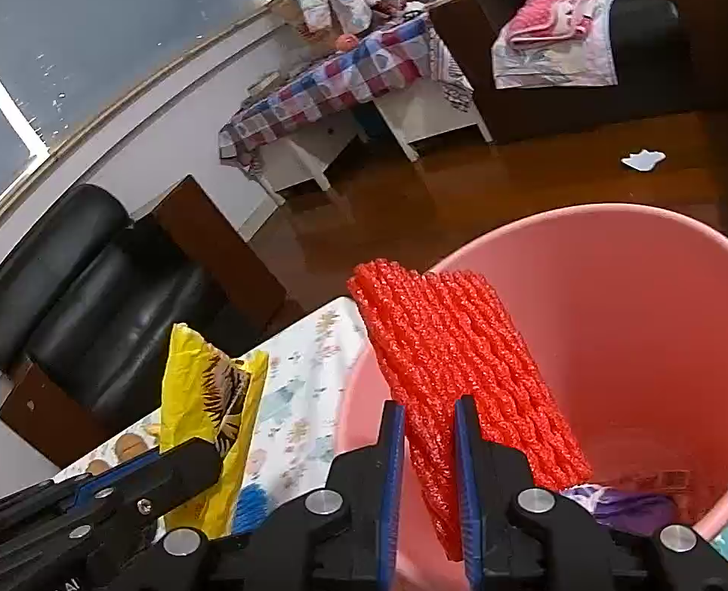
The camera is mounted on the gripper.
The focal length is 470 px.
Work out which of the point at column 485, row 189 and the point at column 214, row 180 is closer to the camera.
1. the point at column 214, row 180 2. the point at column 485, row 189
2.
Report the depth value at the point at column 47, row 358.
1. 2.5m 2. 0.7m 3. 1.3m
3.
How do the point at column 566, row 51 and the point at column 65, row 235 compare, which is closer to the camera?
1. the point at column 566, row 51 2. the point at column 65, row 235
1.
